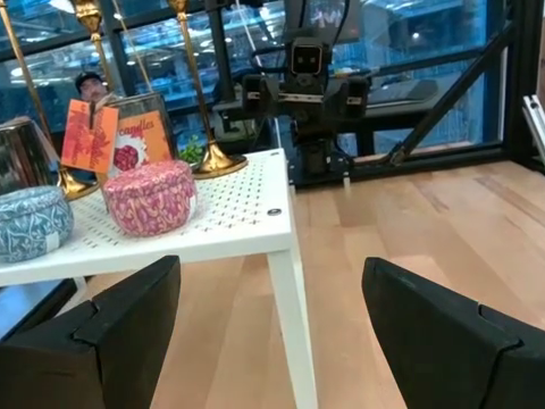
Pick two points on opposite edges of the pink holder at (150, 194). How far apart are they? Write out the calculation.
Actual size ≈ 6.0 cm
Opposite edges: (110, 213), (195, 185)
Apparent size = √((195 - 110)² + (213 - 185)²) = 89 px
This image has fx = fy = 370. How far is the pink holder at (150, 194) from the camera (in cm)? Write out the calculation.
Depth = focal length × actual size / apparent size = 370 × 6.0 / 89 = 24.9 cm
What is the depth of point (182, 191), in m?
0.25
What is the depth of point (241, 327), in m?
0.39
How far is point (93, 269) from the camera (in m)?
0.23
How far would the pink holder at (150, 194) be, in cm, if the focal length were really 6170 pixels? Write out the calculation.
Depth = focal length × actual size / apparent size = 6170 × 6.0 / 89 = 416.0 cm
